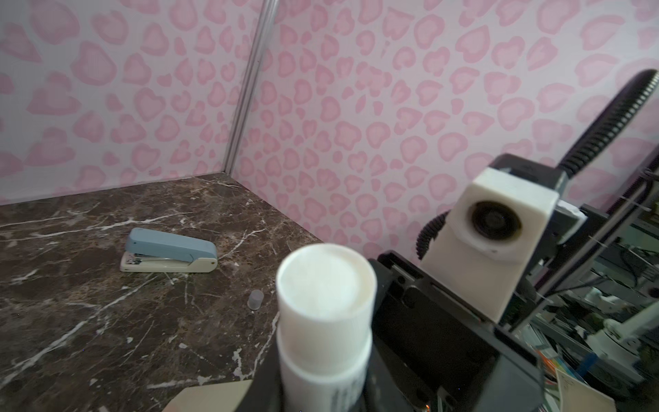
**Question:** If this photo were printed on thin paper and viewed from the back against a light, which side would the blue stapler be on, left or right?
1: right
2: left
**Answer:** 1

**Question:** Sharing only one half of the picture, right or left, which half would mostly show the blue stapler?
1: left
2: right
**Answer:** 1

